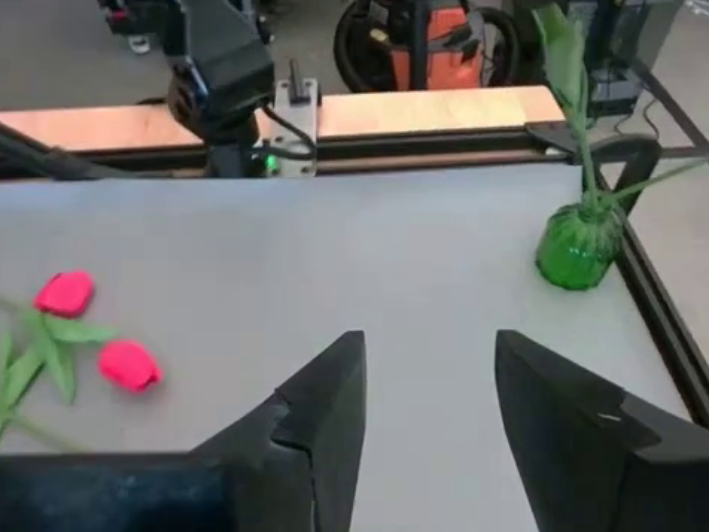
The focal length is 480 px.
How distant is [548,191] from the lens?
48.5cm

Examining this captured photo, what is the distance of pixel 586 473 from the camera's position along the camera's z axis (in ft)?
0.211

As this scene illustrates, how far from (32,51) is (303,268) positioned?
2.710m

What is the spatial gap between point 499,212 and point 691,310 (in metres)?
1.257

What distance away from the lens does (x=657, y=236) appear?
156.2cm

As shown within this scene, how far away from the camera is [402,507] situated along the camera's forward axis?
316mm

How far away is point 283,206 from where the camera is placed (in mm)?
474

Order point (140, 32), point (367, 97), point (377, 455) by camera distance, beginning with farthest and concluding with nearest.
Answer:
1. point (140, 32)
2. point (367, 97)
3. point (377, 455)

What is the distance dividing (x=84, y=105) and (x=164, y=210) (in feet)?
6.619

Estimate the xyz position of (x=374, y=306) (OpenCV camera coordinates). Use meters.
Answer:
(0.018, 0.035, 0.413)

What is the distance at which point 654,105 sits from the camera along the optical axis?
205.5cm

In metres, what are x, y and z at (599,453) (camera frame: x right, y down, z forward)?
(0.032, 0.025, 0.061)

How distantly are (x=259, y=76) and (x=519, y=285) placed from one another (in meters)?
0.295

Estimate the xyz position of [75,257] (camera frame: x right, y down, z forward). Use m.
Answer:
(-0.255, -0.008, 0.455)

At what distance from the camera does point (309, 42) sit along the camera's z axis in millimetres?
2373

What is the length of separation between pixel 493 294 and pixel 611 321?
10.1 cm

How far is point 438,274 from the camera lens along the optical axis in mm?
431

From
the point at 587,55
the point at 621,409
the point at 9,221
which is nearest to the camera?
the point at 621,409

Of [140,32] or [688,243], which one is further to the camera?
[140,32]

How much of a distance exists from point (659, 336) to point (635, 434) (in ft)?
1.256

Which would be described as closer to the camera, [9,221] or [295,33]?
[9,221]

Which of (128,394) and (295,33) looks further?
(295,33)

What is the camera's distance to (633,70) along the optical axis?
6.295ft
